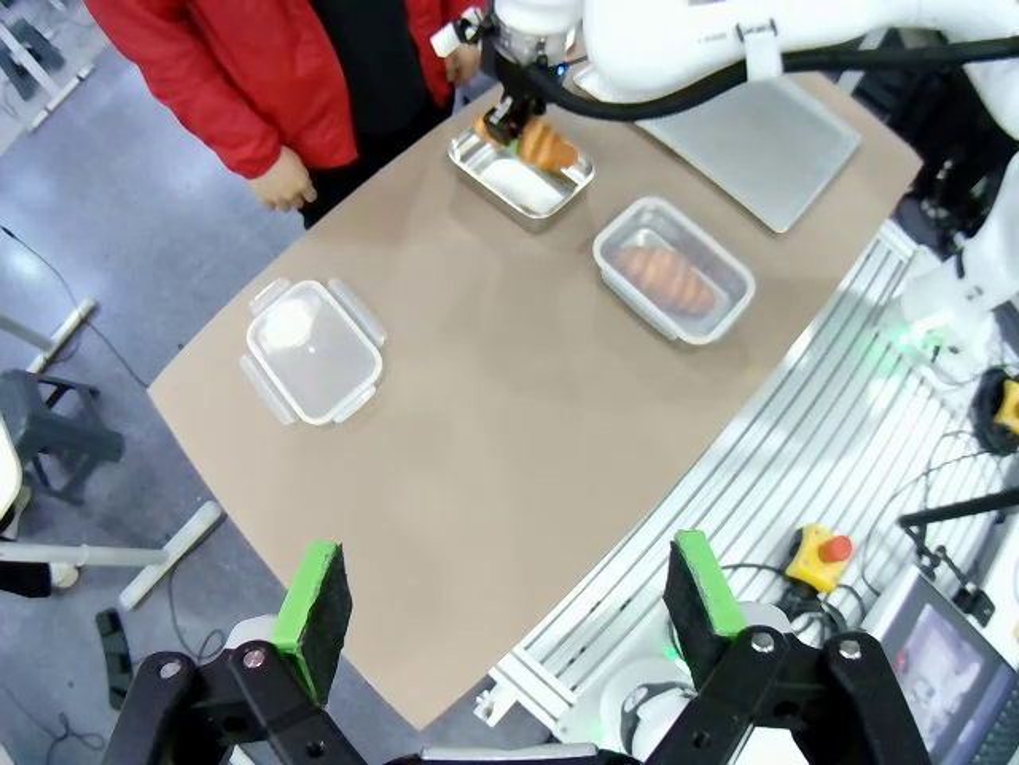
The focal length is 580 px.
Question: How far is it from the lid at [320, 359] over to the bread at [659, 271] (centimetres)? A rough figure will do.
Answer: 46

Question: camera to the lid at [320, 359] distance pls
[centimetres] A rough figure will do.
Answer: 72

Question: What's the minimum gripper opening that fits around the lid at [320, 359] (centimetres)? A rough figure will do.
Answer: 14

